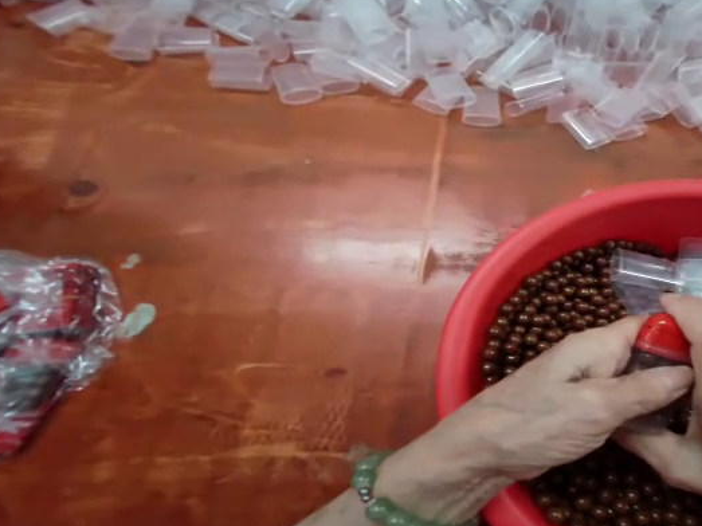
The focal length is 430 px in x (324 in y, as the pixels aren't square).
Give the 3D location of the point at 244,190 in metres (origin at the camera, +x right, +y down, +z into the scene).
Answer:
(-0.088, -0.087, 0.464)

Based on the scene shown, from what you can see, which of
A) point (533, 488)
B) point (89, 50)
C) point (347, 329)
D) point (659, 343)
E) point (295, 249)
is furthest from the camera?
point (89, 50)

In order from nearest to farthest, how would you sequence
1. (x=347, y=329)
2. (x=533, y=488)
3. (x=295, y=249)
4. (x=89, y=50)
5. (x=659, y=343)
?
(x=659, y=343), (x=533, y=488), (x=347, y=329), (x=295, y=249), (x=89, y=50)

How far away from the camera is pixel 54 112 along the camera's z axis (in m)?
0.551

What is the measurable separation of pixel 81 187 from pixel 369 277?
0.926ft

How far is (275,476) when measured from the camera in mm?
363

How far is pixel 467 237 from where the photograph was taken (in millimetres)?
384

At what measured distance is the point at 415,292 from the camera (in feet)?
1.247

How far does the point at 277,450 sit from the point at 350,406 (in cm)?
6.2

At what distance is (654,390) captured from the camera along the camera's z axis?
0.477 feet

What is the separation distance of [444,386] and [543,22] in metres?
0.463

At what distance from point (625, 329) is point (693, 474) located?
0.087m

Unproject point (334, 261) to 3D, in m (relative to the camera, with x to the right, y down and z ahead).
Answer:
(-0.012, -0.002, 0.413)

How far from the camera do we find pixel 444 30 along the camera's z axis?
1.429 ft

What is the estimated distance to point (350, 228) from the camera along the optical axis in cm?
42.1

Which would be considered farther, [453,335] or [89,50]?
[89,50]

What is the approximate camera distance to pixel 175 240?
462mm

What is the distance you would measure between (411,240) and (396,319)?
0.309ft

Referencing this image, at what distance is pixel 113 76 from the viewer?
55.9 centimetres

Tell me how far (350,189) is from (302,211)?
50 millimetres

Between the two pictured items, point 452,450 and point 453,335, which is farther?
point 453,335

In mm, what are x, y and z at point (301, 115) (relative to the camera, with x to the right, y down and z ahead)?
(-43, -193, 484)

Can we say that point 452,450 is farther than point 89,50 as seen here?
No
